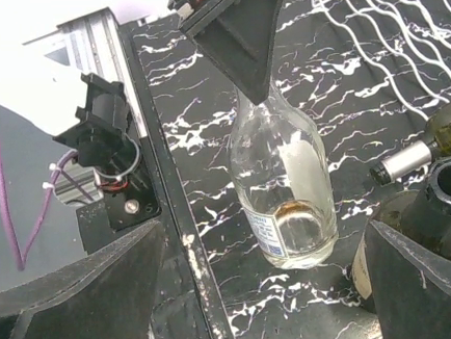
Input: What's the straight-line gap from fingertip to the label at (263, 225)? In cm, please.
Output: About 23 cm
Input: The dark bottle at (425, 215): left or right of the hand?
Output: Right
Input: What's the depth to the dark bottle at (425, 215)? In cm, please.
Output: About 24 cm
